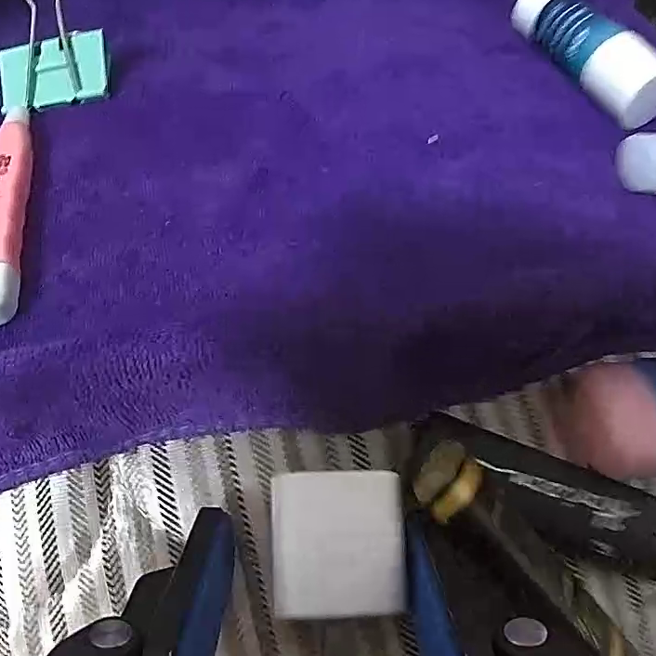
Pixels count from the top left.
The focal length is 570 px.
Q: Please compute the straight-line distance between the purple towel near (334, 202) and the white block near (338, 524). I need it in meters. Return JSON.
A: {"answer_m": 0.10}
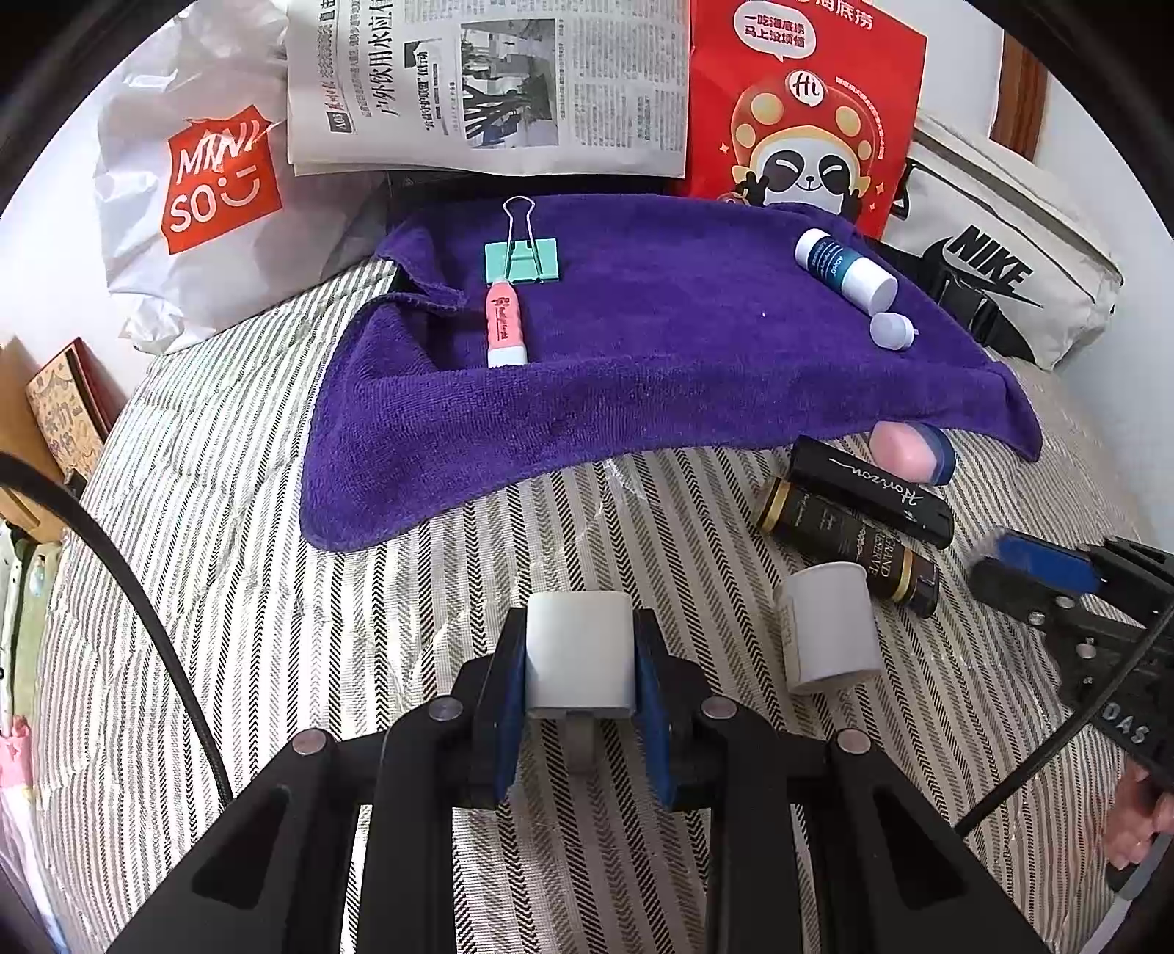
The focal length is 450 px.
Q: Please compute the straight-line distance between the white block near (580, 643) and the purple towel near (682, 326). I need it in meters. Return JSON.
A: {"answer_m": 0.17}
